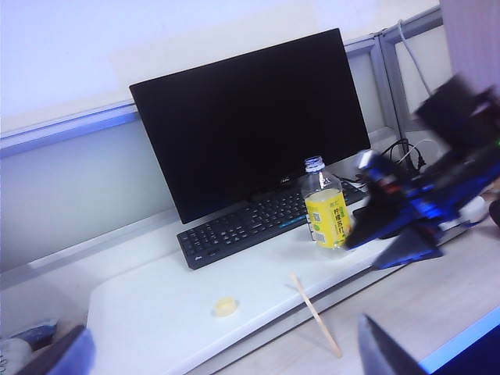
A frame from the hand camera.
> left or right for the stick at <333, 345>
Hmm, right.
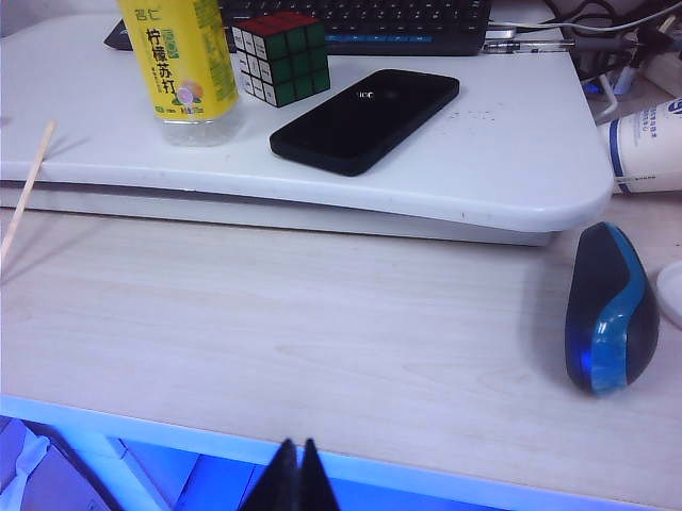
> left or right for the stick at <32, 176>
Hmm, left.
